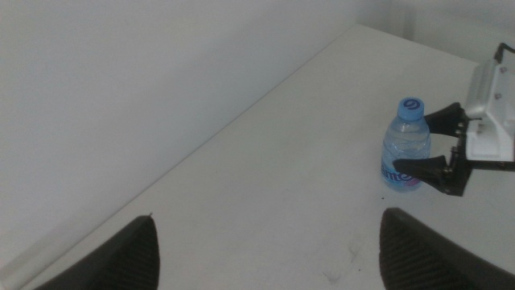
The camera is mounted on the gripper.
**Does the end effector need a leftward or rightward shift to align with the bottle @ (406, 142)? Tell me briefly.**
Easy: right.

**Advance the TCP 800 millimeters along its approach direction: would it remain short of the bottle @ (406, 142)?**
No

